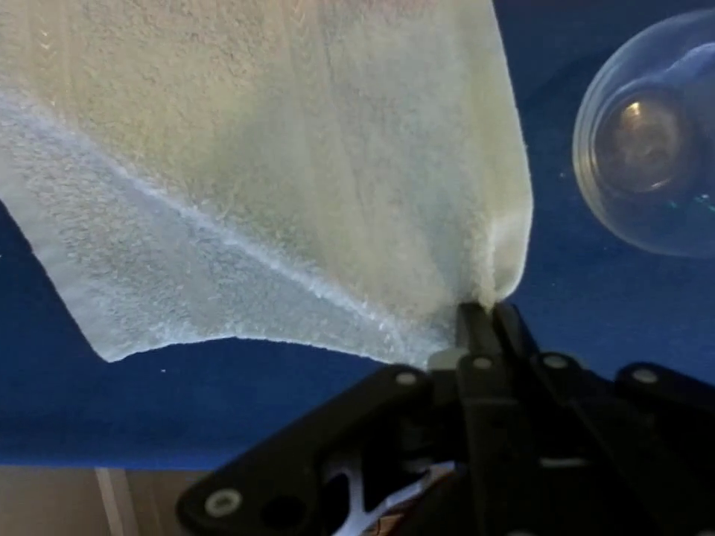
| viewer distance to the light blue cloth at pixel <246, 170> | 0.221 m |
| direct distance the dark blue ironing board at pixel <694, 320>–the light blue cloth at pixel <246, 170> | 0.225 m |
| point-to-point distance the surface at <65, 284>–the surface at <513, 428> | 0.215 m |
